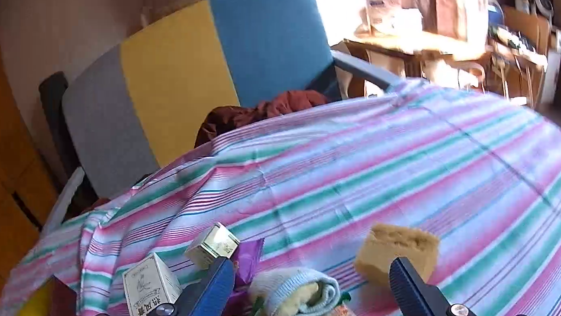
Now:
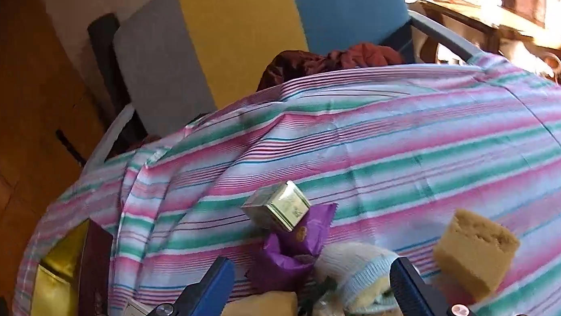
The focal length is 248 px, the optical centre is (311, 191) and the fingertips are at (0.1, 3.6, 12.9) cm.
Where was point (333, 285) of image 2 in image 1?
[261, 303]
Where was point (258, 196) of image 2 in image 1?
[196, 240]
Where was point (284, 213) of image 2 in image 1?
[217, 250]
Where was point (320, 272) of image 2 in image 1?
[252, 295]
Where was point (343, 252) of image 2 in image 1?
[270, 275]
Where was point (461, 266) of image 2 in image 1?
[382, 272]
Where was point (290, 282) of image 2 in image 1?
[230, 308]
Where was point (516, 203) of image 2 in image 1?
[437, 207]
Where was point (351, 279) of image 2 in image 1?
[273, 294]
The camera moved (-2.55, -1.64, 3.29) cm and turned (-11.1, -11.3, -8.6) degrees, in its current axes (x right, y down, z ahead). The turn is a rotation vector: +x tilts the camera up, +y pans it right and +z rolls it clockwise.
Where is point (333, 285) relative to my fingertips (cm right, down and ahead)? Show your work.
Same point in image 1: (261, 303)
Lens distortion: too large to triangulate
Depth by eye ≈ 15.4 cm
Right of the camera ≈ 1.4 cm
Down from the camera ≈ 6.1 cm
From the fingertips = (right, down, depth) - fingertips = (1.4, 6.1, 15.4) - (0.1, 3.6, 12.9) = (1.3, 2.5, 2.5) cm
Is that point where the fingertips would close? no
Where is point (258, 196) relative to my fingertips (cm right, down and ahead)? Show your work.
Same point in image 1: (196, 240)
Lens distortion: too large to triangulate
Depth by eye ≈ 22.7 cm
Right of the camera = (x - centre x) * depth / focal length = (258 - 311) * 22.7 / 248 = -4.9 cm
Down from the camera = (y - centre y) * depth / focal length = (196 - 191) * 22.7 / 248 = 0.5 cm
From the fingertips = (right, down, depth) - fingertips = (-4.9, 0.5, 22.7) - (0.1, 3.6, 12.9) = (-5.0, -3.1, 9.8) cm
Is that point where the fingertips would close? no
